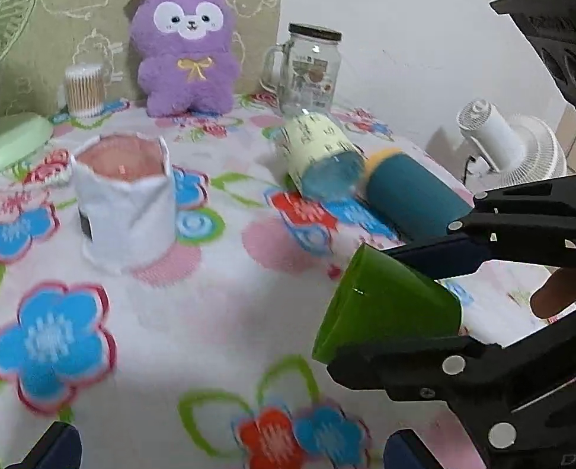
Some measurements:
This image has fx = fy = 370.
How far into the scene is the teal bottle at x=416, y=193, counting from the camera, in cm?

30.0cm

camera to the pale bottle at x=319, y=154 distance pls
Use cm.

29.5cm

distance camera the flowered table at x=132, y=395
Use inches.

6.2in

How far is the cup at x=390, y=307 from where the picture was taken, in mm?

136mm

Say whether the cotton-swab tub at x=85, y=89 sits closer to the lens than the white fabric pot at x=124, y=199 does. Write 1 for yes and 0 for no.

0

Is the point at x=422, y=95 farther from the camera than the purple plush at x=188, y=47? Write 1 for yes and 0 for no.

1

